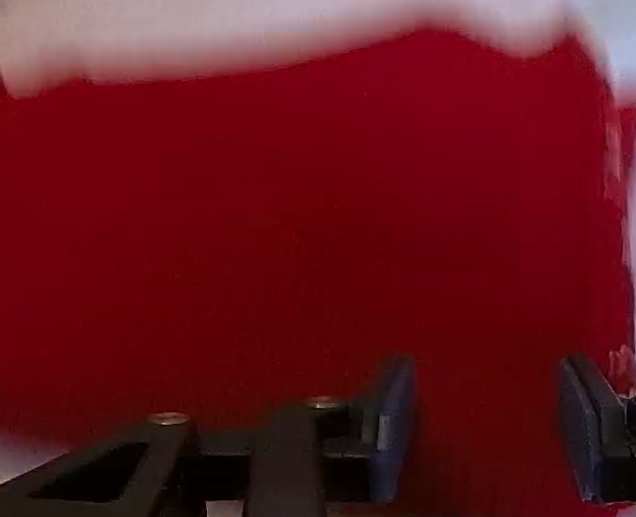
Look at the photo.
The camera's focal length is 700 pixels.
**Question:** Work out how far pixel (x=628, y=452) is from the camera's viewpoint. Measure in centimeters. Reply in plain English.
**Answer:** The camera is separated from pixel (x=628, y=452) by 8.5 cm.

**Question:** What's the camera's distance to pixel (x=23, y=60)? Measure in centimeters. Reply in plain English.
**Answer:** From the viewpoint of this photo, pixel (x=23, y=60) is 55.5 cm away.

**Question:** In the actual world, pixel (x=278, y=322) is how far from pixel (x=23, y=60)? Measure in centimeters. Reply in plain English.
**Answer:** Going straight from pixel (x=278, y=322) to pixel (x=23, y=60) covers 46.2 cm.

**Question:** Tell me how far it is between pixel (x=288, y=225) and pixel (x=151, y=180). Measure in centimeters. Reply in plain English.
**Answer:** The distance from pixel (x=288, y=225) to pixel (x=151, y=180) is 6.8 cm.

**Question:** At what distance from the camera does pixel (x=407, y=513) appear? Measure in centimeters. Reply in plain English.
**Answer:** The depth of pixel (x=407, y=513) is 15.2 cm.

